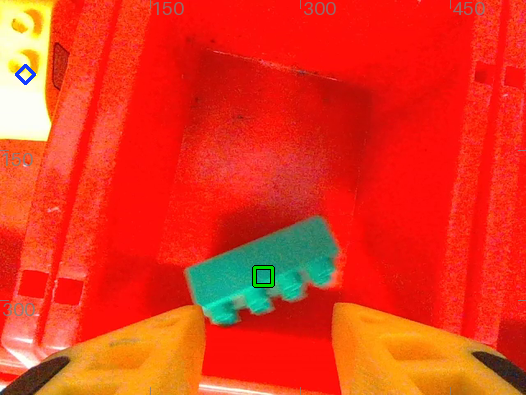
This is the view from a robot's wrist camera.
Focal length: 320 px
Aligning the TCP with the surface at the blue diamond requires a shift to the left.
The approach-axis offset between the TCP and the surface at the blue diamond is 65 millimeters.
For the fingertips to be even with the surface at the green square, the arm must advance 38 millimeters.
